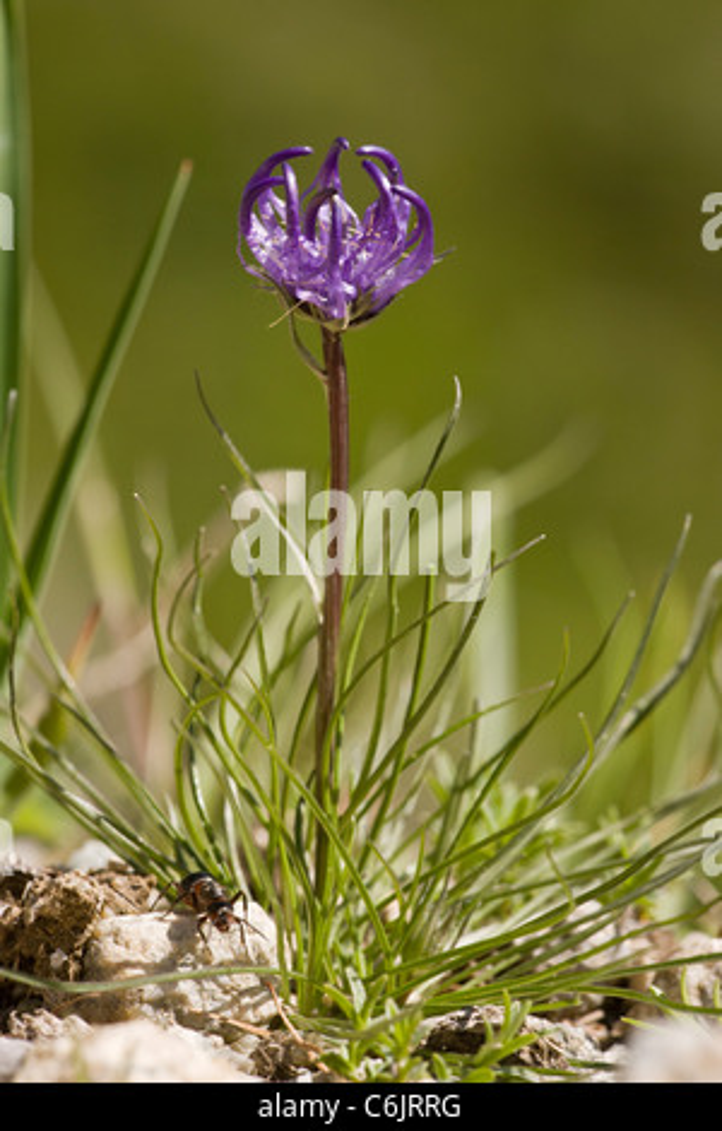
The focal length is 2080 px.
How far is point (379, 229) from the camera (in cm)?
20.7
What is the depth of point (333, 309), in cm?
20.5
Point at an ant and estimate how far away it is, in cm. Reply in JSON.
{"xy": [210, 903], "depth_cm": 21.3}
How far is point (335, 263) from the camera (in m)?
0.204
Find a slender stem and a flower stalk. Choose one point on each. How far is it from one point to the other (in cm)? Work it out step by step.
Slender stem: pixel (330, 588), depth ~ 21.5 cm
Flower stalk: pixel (333, 297), depth ~ 20.5 cm
Gap across the image ~ 2.9 cm
Depth gap = 21.5 - 20.5 = 1.0 cm
Straight-line distance = sqrt(gap across the image**2 + depth gap**2) = sqrt(2.9**2 + 1.0**2) = 3.1 cm
